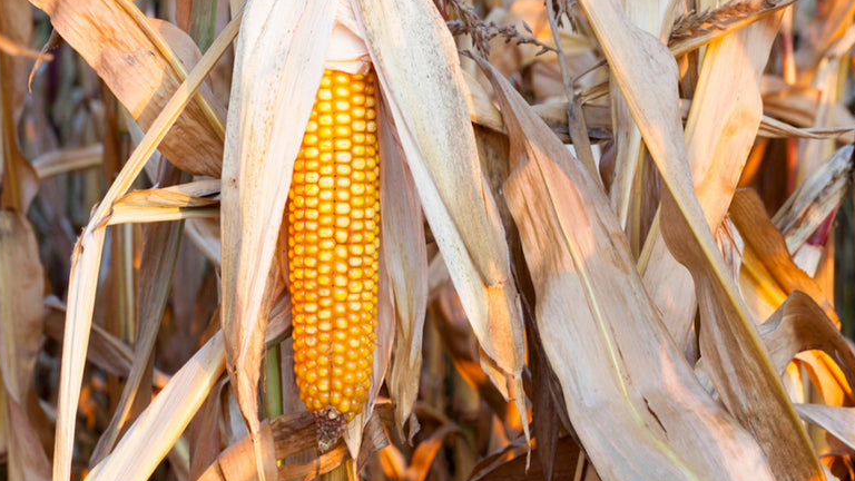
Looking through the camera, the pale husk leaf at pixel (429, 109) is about 0.596 meters away.
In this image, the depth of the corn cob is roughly 0.610 meters.
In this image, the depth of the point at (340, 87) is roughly 0.618 meters.
